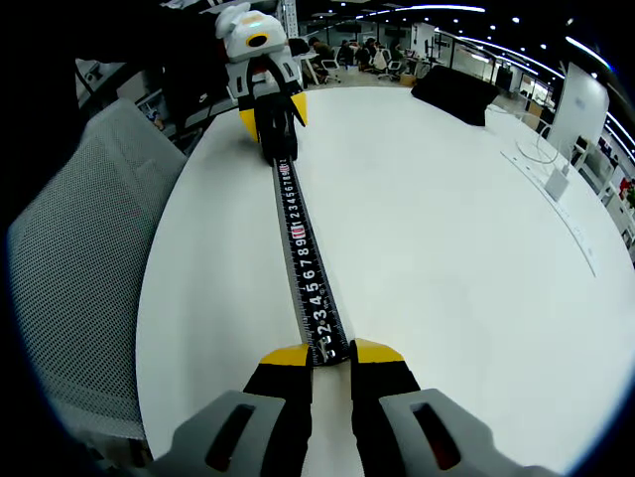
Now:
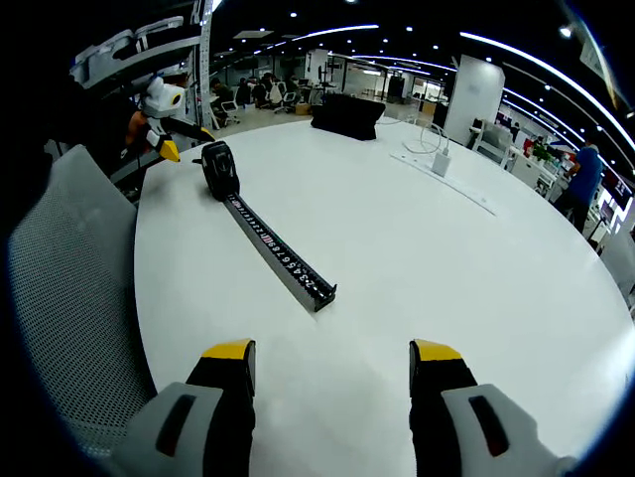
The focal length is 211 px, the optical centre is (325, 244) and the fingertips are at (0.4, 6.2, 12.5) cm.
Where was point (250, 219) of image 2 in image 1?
[291, 194]
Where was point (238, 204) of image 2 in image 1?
[286, 170]
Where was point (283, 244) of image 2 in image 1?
[312, 241]
